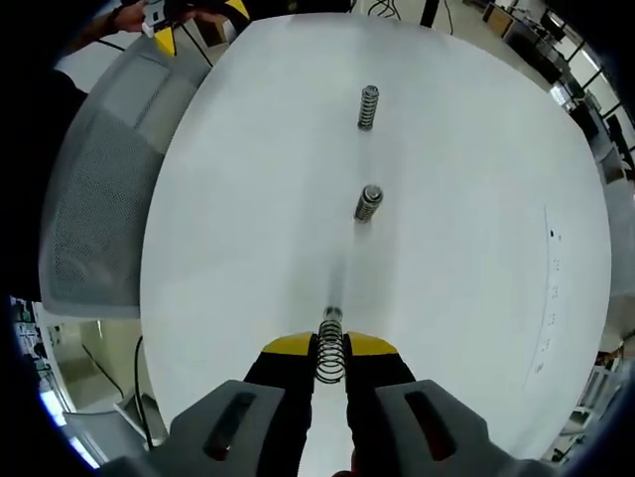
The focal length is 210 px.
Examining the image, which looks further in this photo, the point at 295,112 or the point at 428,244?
the point at 295,112

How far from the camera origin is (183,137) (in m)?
0.217

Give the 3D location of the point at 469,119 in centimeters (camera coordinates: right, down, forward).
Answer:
(20.1, -17.3, 20.6)

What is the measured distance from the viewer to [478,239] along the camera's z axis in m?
0.185

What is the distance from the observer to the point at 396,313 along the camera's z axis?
180mm

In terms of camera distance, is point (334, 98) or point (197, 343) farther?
point (334, 98)

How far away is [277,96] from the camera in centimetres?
21.7

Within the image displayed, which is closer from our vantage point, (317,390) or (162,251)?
(317,390)

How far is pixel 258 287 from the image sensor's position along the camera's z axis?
188 millimetres

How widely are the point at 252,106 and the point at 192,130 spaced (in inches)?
3.63

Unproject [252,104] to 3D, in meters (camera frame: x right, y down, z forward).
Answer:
(-0.096, -0.178, 0.217)

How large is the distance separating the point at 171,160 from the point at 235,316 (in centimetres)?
22.4

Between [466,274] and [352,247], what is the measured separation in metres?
0.125

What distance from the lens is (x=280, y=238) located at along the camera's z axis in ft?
0.633

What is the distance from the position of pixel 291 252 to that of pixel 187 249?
0.399 ft

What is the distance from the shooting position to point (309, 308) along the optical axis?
184mm

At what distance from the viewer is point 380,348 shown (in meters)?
0.089

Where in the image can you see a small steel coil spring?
[329, 361]
